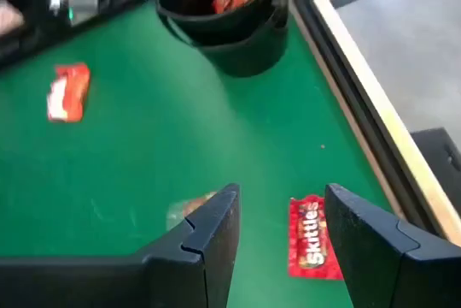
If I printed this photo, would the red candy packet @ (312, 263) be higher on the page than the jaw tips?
No.
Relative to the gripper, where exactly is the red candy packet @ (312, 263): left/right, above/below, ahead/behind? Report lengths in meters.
0.036 meters to the right, 0.134 meters down and 0.112 meters forward, gripper frame.
